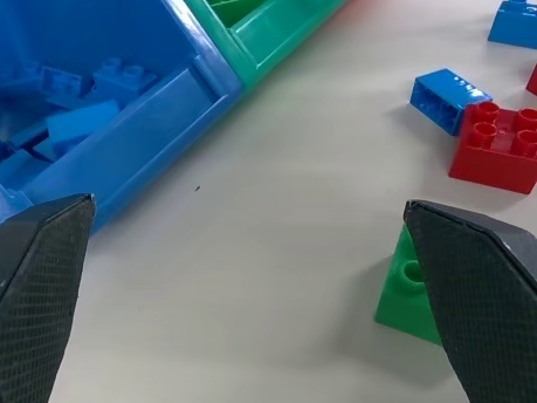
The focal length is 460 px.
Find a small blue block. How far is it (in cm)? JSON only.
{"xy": [527, 25], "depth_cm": 26.9}
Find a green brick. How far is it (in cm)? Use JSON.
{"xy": [404, 311], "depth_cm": 14.6}
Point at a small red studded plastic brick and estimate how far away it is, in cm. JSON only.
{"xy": [501, 152], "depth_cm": 18.7}
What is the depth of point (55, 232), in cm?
7.9
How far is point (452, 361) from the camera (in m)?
0.083
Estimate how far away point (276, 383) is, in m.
0.148
